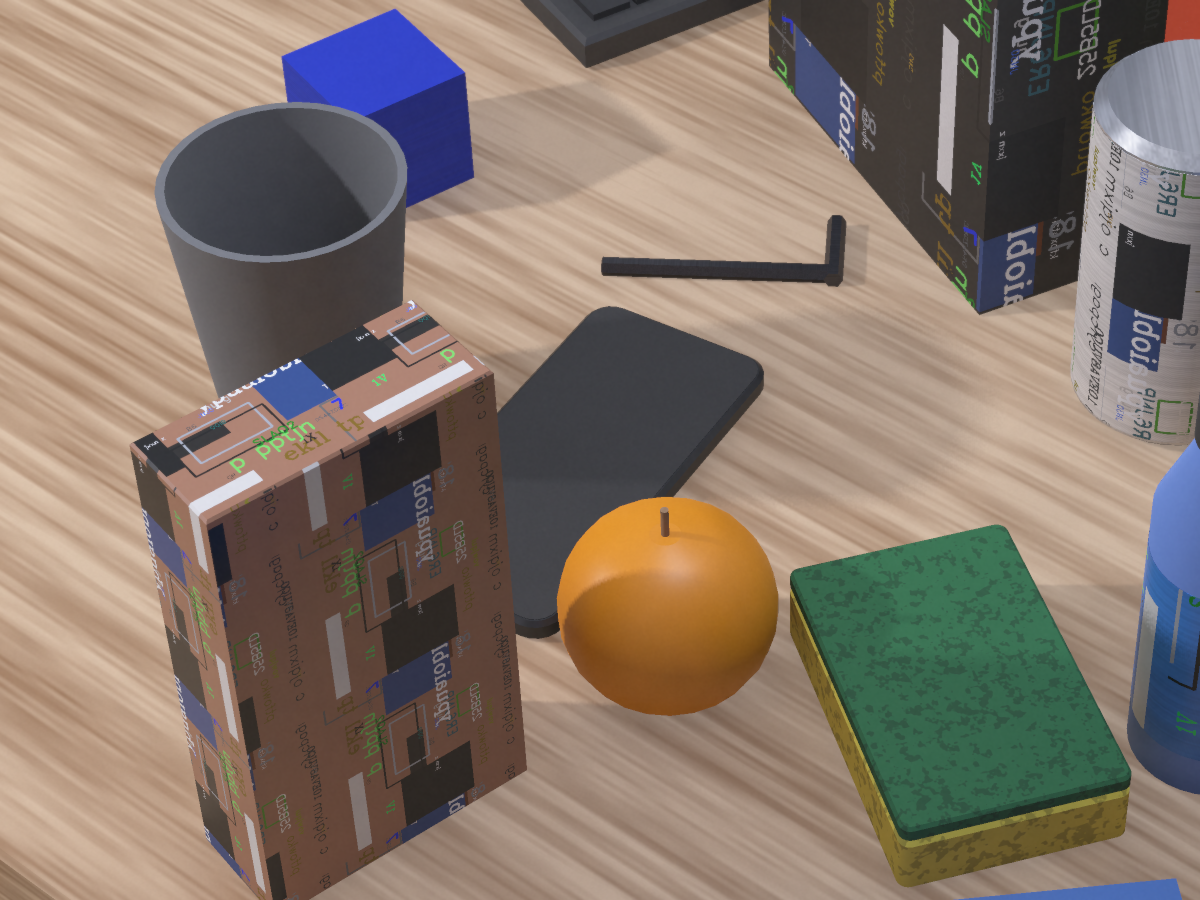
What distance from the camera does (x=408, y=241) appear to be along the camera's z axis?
1138mm

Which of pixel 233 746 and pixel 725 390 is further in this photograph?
pixel 725 390

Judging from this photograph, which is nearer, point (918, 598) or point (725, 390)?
point (918, 598)

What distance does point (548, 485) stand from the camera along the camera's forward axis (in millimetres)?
1034

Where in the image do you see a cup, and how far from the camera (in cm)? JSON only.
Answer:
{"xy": [283, 208], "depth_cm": 104.1}

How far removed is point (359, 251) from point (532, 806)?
177 mm

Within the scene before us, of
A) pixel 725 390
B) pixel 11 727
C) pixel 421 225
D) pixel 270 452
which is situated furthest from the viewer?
pixel 421 225

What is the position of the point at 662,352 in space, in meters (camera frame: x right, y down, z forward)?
(0.021, -0.033, 1.078)

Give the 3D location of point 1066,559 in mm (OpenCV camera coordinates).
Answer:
(148, 35, 1012)

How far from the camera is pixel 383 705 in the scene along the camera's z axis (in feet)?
2.937

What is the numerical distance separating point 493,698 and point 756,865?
9.1 centimetres

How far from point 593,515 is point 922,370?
13.3cm

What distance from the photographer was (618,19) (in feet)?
3.954

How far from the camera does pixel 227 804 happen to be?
90.8cm

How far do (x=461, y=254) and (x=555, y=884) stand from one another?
28.6 centimetres

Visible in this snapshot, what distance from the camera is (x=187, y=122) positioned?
119.3 centimetres

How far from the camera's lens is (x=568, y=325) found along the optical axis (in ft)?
3.616

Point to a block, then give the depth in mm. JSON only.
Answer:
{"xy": [393, 95], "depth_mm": 1121}

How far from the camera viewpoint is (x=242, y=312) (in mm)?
984
